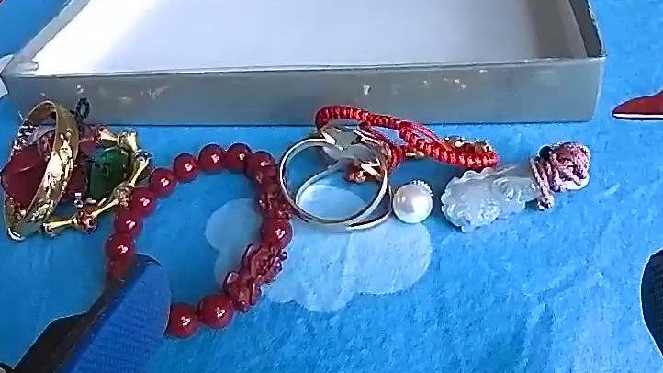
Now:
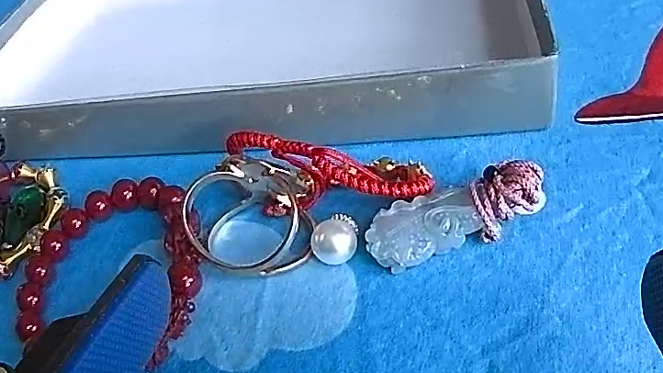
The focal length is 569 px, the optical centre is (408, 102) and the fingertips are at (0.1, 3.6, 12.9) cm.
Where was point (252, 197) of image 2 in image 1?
[336, 164]
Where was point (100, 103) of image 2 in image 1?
[182, 75]
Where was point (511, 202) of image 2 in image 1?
[564, 176]
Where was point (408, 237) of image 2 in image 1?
[478, 201]
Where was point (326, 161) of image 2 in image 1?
[411, 133]
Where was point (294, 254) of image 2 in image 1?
[377, 212]
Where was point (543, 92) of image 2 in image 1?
[588, 89]
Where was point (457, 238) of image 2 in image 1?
[519, 204]
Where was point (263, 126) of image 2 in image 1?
[349, 102]
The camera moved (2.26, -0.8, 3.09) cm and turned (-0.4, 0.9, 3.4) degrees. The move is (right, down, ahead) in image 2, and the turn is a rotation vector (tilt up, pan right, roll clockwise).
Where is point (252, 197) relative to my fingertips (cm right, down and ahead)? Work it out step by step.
Match in image 1: (336, 164)
Lens distortion: small
With the camera's turn undone = (336, 164) rotated by (0.4, -0.9, -3.4) degrees = (331, 165)
Parallax in x = 331 − 252 = 79 px
Pixels from centre = 331 − 408 = -77 px
Depth = (focal length × move right − pixels from centre × move ahead) / parallax = (569 × 2.26 − (-77) × 3.09) / 79 = (1285.94 − (-237.93)) / 79 = 1523.87 / 79 = 19.3 cm
Right of the camera ≈ -5.5 cm
Down from the camera ≈ 3.4 cm
Offset = (right, down, depth) − fingertips = (-5.5, 3.4, 19.3) − (0.1, 3.6, 12.9) = (-5.6, -0.2, 6.4) cm
Between the fingers? no
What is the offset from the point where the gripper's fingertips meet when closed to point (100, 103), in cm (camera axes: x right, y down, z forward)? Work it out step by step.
Match in image 1: (182, 75)
Lens distortion: too large to triangulate
Depth ≈ 19.6 cm
Right of the camera ≈ -11.9 cm
Down from the camera ≈ 0.0 cm
Offset = (right, down, depth) − fingertips = (-11.9, 0.0, 19.6) − (0.1, 3.6, 12.9) = (-12.0, -3.6, 6.7) cm
Between the fingers? no
